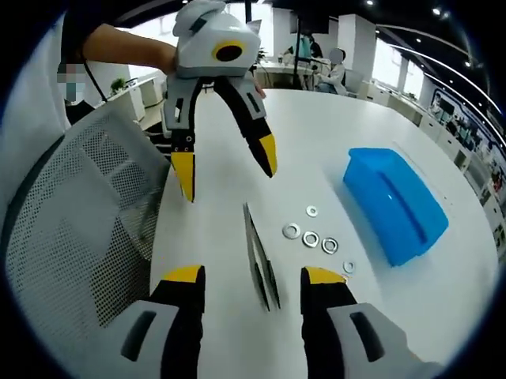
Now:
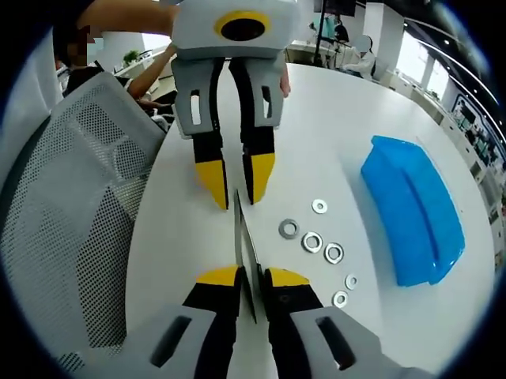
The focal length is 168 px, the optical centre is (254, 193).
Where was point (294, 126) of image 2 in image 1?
[282, 147]
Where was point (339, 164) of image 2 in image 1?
[324, 176]
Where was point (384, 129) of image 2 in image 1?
[362, 140]
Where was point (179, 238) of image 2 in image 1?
[197, 248]
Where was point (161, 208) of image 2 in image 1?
[175, 224]
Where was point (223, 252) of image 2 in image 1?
[238, 255]
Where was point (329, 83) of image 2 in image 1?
[308, 104]
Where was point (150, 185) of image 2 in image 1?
[161, 205]
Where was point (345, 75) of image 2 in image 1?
[323, 94]
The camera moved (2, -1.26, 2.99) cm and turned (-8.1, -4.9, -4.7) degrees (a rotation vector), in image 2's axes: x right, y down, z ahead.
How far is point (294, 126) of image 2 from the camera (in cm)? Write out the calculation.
In image 1: (282, 147)
Lens distortion: too large to triangulate
Estimated depth ≈ 23.2 cm
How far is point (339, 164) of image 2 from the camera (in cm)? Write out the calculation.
In image 1: (324, 176)
Lens distortion: too large to triangulate
Estimated depth ≈ 18.9 cm
